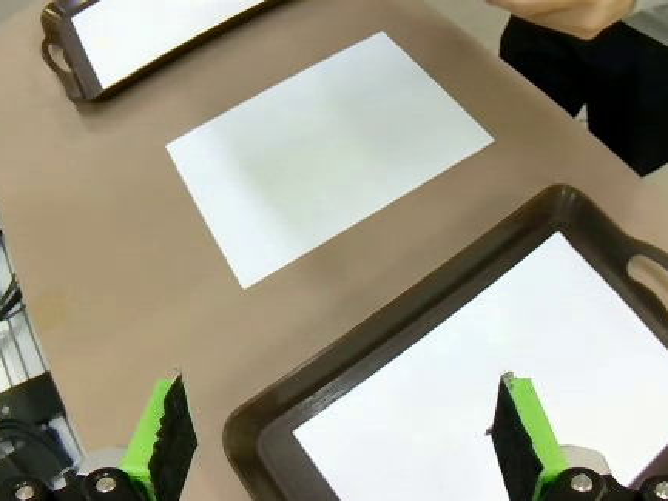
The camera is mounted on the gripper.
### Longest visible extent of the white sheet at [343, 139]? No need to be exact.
0.29 metres

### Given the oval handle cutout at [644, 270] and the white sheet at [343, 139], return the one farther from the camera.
The white sheet

